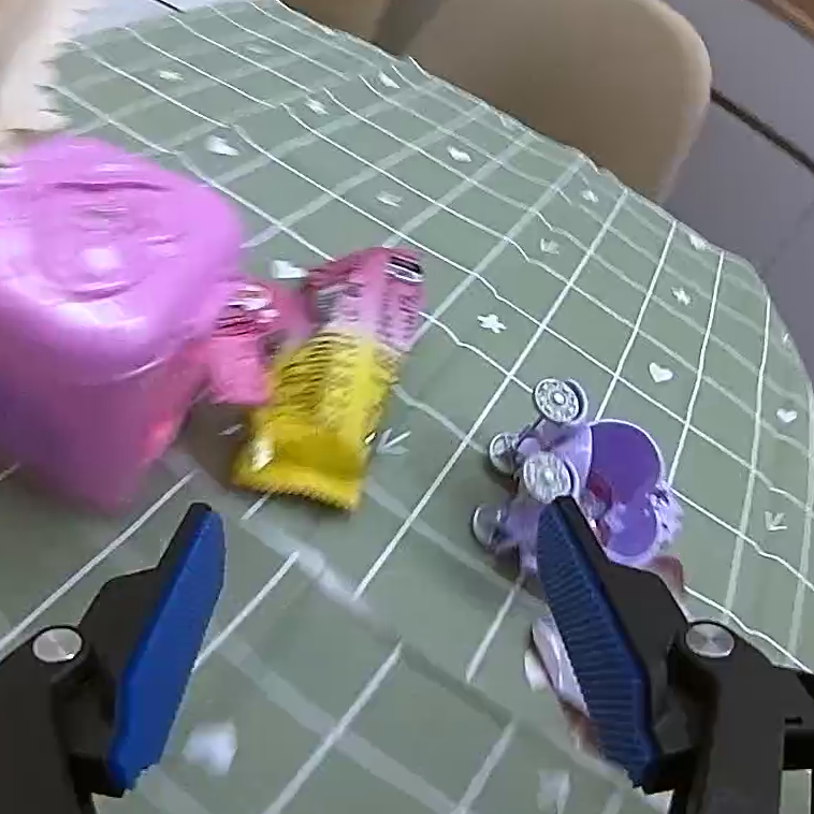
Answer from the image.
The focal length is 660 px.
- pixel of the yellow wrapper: [319, 423]
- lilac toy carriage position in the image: [607, 487]
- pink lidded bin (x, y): [82, 305]
